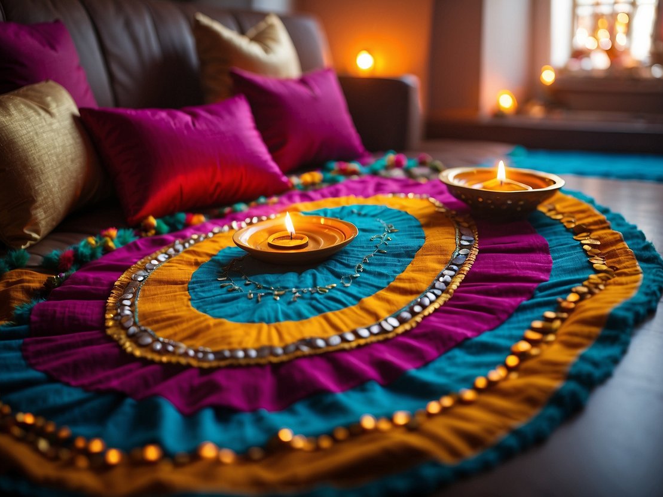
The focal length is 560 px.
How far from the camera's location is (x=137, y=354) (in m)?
0.76

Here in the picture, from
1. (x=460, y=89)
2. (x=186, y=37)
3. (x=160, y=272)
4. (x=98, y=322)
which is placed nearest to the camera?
(x=98, y=322)

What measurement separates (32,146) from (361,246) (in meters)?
0.68

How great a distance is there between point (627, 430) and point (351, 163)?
130 cm

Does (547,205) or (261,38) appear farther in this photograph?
(261,38)

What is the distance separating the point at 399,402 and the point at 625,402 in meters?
0.26

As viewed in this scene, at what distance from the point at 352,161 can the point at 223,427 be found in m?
1.37

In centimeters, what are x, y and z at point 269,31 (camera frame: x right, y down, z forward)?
(-22, -75, 195)

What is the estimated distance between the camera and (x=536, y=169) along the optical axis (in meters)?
1.90

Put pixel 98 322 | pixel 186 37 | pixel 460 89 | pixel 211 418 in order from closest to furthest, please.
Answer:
1. pixel 211 418
2. pixel 98 322
3. pixel 186 37
4. pixel 460 89

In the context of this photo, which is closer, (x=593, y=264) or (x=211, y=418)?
(x=211, y=418)

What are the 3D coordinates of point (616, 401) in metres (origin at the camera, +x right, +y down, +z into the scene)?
(0.32, 0.17, 0.64)

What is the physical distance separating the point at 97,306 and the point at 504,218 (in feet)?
2.65

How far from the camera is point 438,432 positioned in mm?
583

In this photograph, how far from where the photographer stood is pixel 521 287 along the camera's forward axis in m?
0.89

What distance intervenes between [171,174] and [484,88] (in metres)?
2.05

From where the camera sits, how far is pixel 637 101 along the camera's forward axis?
2911mm

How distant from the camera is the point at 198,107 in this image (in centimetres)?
147

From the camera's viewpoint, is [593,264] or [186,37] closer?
[593,264]

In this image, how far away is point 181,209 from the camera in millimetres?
1375

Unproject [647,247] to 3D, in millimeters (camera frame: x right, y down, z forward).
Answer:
(582, -3, 1030)

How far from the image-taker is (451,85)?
9.69ft

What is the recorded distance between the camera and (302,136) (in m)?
1.72
